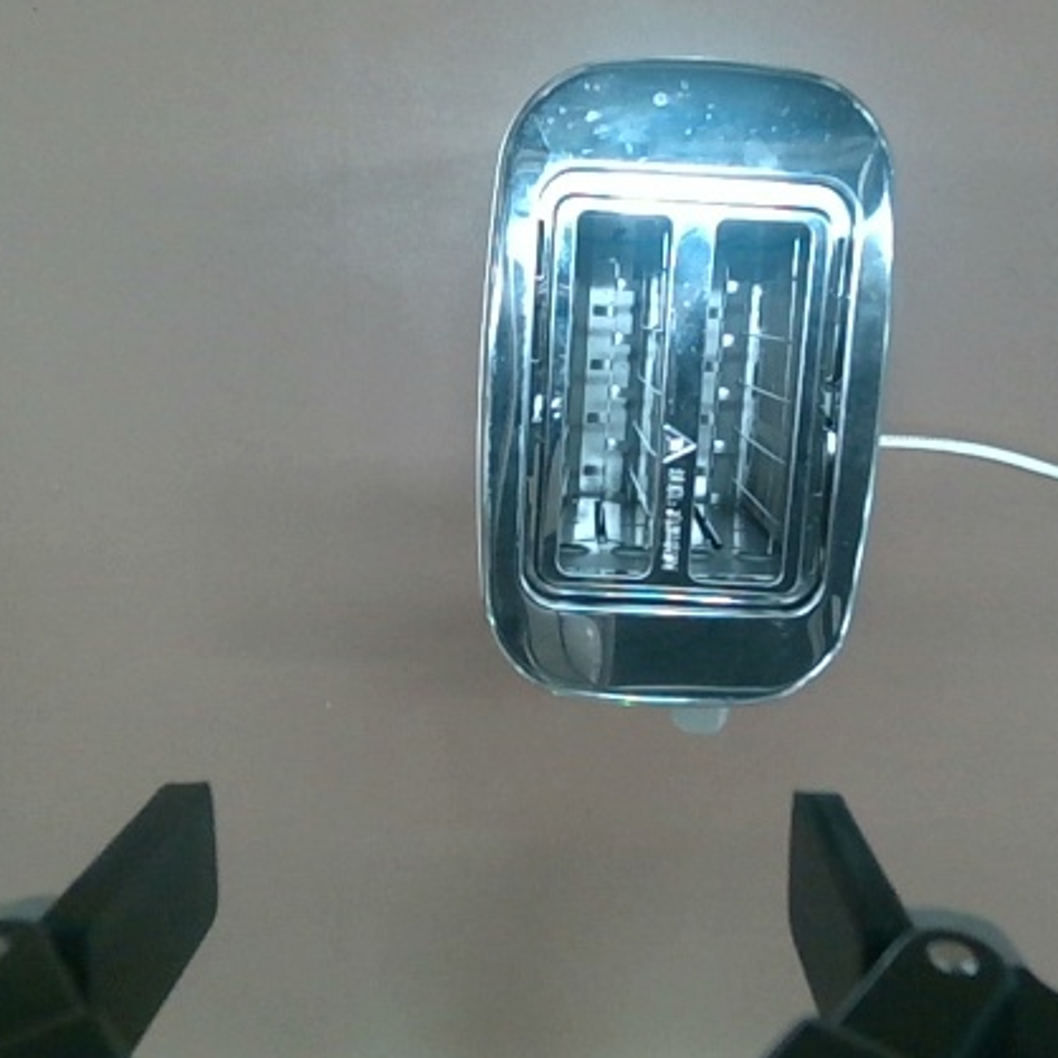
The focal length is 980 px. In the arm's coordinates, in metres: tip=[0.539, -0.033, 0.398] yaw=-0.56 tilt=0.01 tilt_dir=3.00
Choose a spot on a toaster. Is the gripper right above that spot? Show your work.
Toaster: pixel (684, 411)
Spot straight below the gripper: (549, 541)
Gap right in the image: about 0.053 m
Gap up in the image: about 0.051 m
Image right, in the arm's axes = (cos(yaw), sin(yaw)) = (cos(-0.56), sin(-0.56)) = (0.847, -0.531)
Image up, in the arm's axes = (-sin(yaw), cos(yaw)) = (0.531, 0.847)
Move = gap right * image right + gap up * image up = 0.053 * (0.847, -0.531) + 0.051 * (0.531, 0.847) = (0.072, 0.015) m
New position = tip + move = (0.539, -0.033) + (0.072, 0.015) = (0.611, -0.018) m
Length of the move = sqrt(0.072^2 + 0.015^2) = 0.074 m
Lined up (within 0.02 m)? 0.074 >= 0.02, so no
